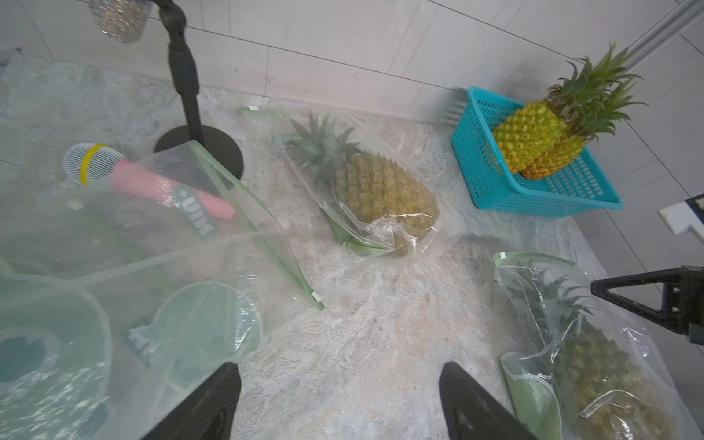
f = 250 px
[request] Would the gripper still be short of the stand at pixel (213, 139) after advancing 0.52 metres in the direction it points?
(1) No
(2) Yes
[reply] 1
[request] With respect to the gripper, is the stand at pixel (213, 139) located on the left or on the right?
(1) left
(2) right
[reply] 1
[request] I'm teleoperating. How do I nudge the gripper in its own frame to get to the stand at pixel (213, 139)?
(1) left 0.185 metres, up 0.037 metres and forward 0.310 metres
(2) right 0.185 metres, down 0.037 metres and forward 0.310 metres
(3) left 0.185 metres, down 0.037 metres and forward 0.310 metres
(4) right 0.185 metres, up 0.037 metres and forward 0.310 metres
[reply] 1
